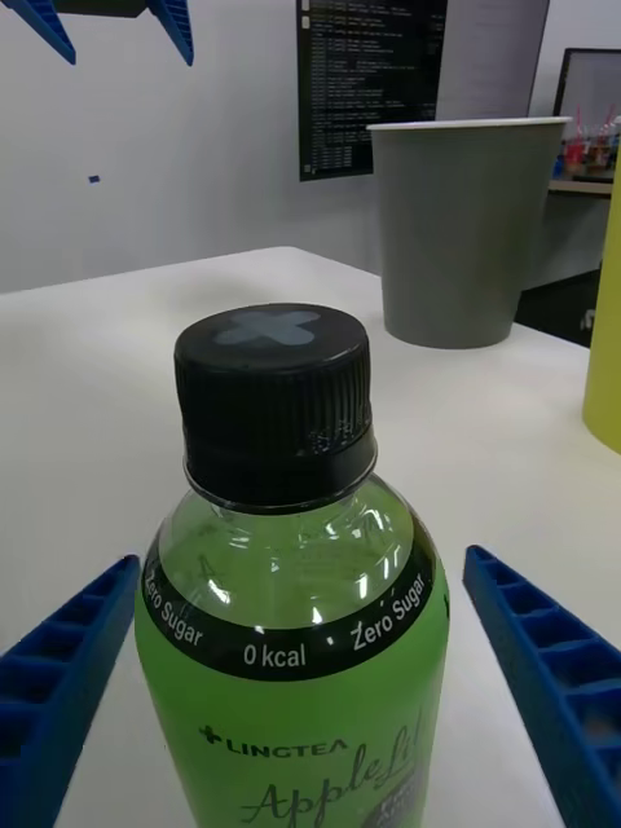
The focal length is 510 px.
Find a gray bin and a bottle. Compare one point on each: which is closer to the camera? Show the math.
Gray bin: at (467, 225), depth ≈ 50.4 cm
Bottle: at (298, 571), depth ≈ 8.0 cm
Compare the depths: 8.0 < 50.4
Closer to the camera: bottle
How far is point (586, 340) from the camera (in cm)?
239.9
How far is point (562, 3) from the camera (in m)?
2.22
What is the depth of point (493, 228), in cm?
50.5
